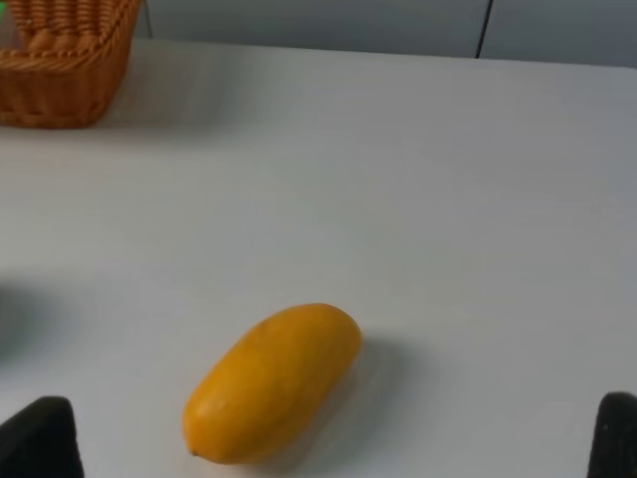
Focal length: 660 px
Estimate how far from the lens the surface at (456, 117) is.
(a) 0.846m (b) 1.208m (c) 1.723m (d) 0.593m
d
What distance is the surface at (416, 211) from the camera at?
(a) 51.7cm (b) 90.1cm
a
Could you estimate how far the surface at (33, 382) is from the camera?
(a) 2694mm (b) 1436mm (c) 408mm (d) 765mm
c
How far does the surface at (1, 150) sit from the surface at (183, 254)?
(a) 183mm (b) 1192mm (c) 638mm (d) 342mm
a
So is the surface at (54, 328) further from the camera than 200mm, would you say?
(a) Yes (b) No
a
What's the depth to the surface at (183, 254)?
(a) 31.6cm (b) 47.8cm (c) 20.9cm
b
